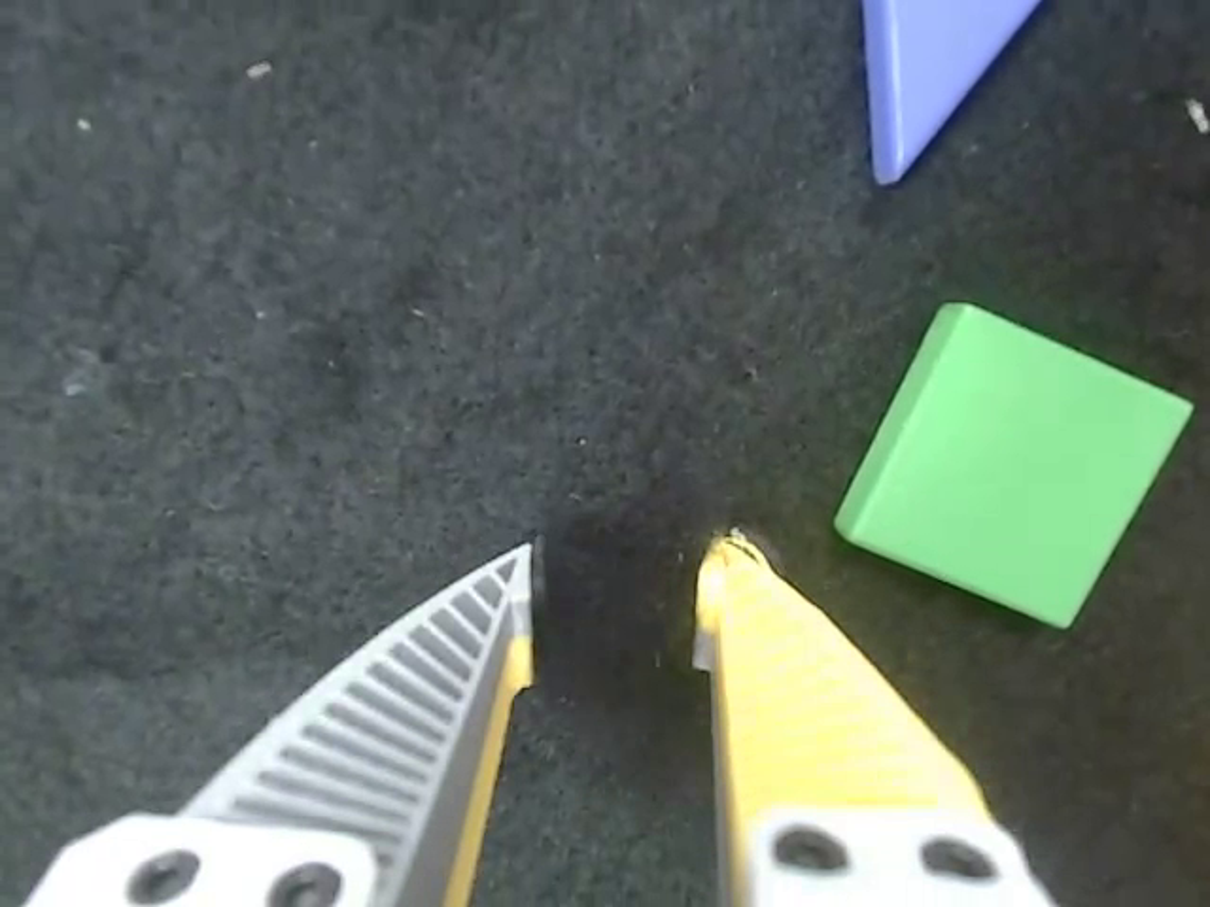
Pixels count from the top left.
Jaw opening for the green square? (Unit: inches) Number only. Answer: 1.5
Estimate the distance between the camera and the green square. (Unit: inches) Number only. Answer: 5.0
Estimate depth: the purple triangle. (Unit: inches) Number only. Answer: 4.7
